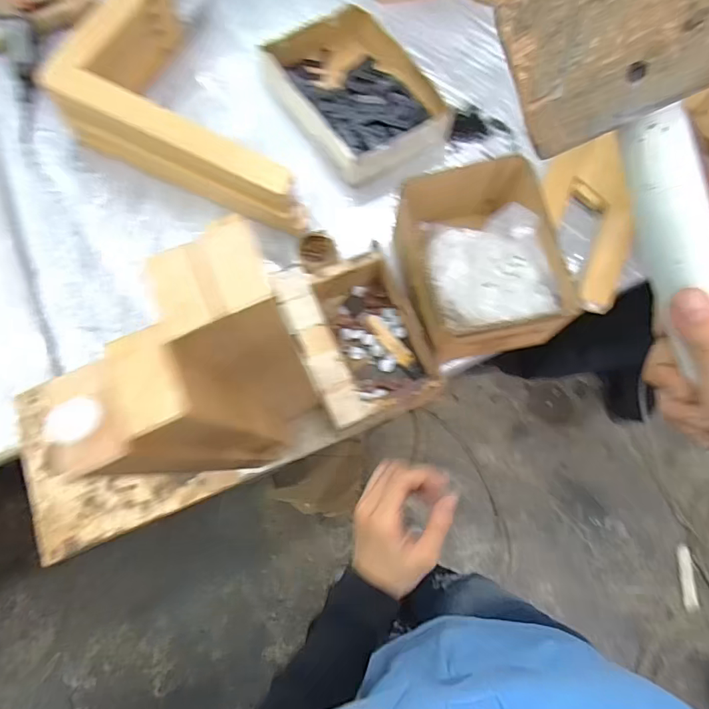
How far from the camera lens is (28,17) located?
91.4 centimetres

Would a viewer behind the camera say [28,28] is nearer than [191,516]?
Yes

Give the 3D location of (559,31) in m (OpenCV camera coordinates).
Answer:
(0.082, -0.128, 0.185)

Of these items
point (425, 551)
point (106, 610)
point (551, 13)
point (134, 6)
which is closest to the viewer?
point (551, 13)

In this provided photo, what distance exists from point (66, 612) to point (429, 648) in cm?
130.5

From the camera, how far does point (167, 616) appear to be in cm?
129.0

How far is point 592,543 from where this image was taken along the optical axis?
53.17 inches

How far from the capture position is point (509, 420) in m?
1.489

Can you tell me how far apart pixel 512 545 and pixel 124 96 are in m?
1.351

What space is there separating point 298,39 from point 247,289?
2.959 ft

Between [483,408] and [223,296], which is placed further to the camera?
[483,408]

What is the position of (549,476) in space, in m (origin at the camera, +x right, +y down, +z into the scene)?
(0.602, 0.377, 1.434)

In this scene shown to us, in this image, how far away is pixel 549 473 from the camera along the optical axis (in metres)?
1.433

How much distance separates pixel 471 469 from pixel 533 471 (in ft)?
0.668

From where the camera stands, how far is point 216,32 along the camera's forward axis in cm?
97.8

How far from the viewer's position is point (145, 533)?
4.243 feet

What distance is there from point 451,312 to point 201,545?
1047 mm

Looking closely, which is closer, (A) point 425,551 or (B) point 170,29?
(A) point 425,551

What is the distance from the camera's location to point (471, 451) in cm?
147.1

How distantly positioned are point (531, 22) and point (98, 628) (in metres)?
1.614

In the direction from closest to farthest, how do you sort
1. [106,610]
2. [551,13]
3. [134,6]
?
[551,13] → [134,6] → [106,610]

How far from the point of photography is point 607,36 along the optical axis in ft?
0.592

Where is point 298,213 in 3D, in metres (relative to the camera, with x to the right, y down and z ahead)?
(-0.089, -0.226, 0.749)
